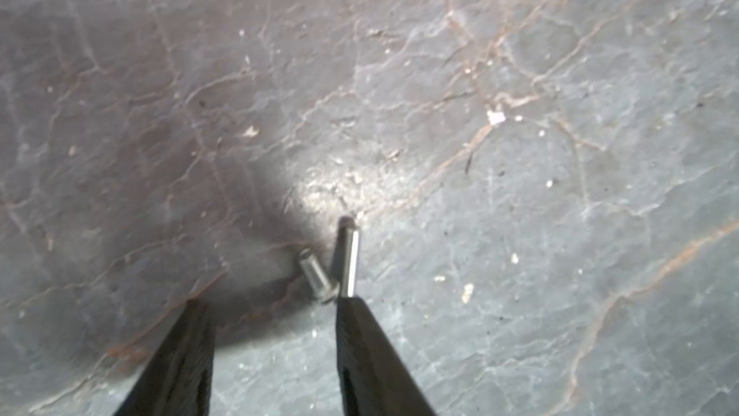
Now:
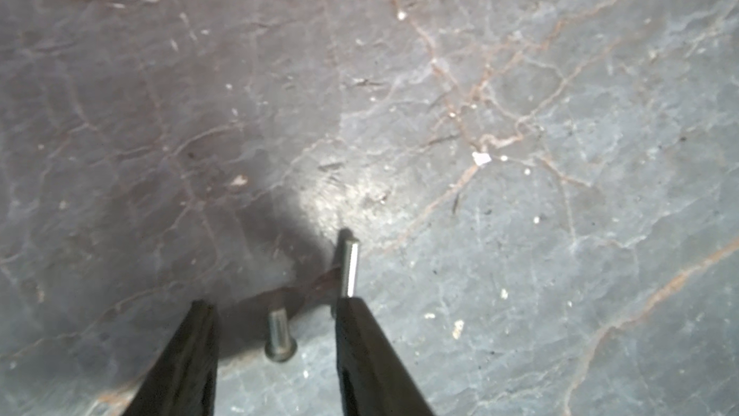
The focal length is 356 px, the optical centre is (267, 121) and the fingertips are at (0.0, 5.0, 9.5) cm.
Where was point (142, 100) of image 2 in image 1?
[154, 44]
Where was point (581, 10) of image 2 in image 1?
out of view
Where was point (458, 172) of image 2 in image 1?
[472, 131]
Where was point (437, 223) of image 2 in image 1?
[449, 183]
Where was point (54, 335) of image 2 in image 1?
[63, 284]
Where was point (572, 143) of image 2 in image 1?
[588, 105]
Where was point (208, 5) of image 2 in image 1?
out of view
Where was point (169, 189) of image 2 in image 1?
[180, 138]
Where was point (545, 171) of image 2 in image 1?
[560, 133]
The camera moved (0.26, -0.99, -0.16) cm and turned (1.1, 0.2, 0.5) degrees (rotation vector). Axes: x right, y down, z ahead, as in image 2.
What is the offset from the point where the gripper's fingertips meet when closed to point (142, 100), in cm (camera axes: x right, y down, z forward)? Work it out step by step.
Same point in image 1: (154, 44)
Lens distortion: small
Corrected for the turn = (154, 44) rotated by (-1.1, -0.2, -0.5) degrees = (152, 52)
Shift in y = 52 − 100 = -48 px
Pixels from centre = 52 − 121 = -69 px
Depth = (focal length × move down − pixels from centre × move ahead) ÷ shift = (356 × (-0.99) − (-69) × (-0.16)) ÷ (-48) = (-352.44 − 11.04) ÷ (-48) = -363.48 ÷ (-48) = 7.6 cm
Right of the camera = (x − centre x) × depth ÷ focal length = (142 − 267) × 7.6 ÷ 356 = -2.7 cm
Down from the camera = (y − centre y) × depth ÷ focal length = (100 − 121) × 7.6 ÷ 356 = -0.4 cm
From the fingertips = (right, down, depth) − fingertips = (-2.7, -0.4, 7.6) − (0.0, 5.0, 9.5) = (-2.7, -5.4, -1.9) cm
Would closing now pinch that exact spot? no
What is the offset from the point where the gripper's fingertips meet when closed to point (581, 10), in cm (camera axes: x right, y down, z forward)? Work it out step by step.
Same point in image 1: out of view, so can't triangulate
Estimated depth ≈ 10.2 cm
Right of the camera ≈ 9.0 cm
Down from the camera ≈ -3.0 cm
From the fingertips = (right, down, depth) − fingertips = (9.0, -3.0, 10.2) − (0.0, 5.0, 9.5) = (9.0, -8.0, 0.7) cm
Would closing now pinch that exact spot? no
